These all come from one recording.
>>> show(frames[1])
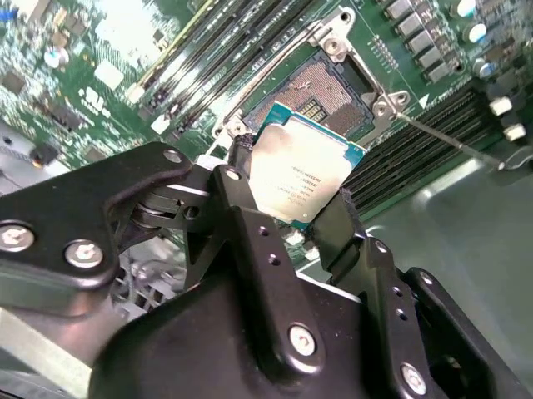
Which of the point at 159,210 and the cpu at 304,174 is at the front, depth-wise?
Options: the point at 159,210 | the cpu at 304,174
the point at 159,210
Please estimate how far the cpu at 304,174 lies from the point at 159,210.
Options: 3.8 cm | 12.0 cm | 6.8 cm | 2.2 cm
6.8 cm
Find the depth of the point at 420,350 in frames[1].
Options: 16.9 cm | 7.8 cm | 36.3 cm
7.8 cm
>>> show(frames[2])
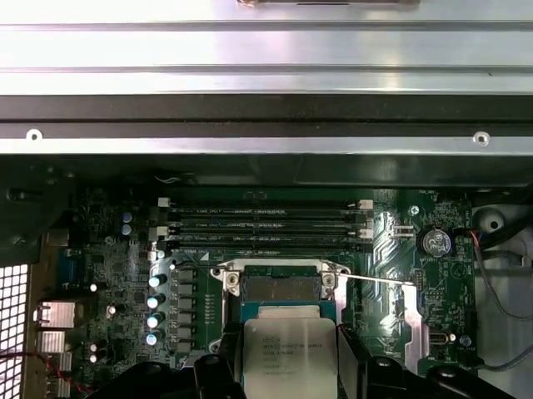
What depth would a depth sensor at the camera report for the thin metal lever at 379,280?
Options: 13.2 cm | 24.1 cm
24.1 cm
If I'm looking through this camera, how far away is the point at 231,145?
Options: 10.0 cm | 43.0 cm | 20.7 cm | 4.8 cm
10.0 cm
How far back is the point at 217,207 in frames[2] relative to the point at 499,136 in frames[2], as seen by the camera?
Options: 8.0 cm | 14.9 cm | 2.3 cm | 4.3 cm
14.9 cm
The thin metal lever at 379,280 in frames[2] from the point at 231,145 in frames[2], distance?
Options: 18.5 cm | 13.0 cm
18.5 cm
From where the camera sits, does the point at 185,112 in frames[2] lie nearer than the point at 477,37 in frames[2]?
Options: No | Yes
Yes
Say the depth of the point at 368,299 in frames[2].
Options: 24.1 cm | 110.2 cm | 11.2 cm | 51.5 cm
24.1 cm
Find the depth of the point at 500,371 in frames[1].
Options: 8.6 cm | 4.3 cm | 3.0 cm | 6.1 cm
8.6 cm
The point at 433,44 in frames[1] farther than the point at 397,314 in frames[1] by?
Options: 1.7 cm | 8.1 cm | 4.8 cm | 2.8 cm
8.1 cm
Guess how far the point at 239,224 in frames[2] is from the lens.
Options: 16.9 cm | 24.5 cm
24.5 cm
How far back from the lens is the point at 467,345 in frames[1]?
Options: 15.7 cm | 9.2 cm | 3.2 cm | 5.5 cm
9.2 cm
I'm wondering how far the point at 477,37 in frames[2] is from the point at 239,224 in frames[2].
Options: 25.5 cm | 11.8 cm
25.5 cm
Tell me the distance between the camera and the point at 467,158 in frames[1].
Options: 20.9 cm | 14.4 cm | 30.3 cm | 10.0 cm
20.9 cm
